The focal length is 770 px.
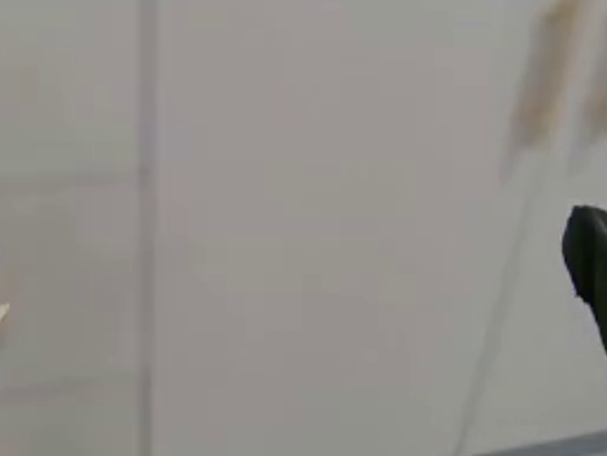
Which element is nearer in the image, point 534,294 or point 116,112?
point 116,112

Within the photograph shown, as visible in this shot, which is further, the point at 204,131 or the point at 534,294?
the point at 534,294

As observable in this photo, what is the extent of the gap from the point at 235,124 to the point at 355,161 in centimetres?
13.2

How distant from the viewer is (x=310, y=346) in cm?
86.8

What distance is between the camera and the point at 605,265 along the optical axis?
11.8cm

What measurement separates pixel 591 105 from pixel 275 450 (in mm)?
533

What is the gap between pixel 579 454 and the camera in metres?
1.23

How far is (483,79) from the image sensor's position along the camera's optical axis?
75.4 cm

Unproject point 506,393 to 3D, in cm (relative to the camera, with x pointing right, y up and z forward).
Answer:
(26.5, -22.0, 104.3)

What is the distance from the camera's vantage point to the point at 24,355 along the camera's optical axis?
0.73m

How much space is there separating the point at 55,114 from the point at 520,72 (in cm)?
44.0

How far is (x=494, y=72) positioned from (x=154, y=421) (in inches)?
20.16

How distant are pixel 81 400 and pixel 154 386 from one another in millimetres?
79

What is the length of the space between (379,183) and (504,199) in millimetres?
157

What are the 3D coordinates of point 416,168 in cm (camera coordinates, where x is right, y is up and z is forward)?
(11.0, 5.9, 78.2)

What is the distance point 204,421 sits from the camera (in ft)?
2.87

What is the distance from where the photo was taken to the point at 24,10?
56.3 centimetres

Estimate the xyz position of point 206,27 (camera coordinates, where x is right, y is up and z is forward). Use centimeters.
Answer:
(-8.1, 16.4, 62.7)

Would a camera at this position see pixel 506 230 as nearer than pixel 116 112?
No

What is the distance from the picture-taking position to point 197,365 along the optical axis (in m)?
0.82

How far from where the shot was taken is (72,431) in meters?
0.81
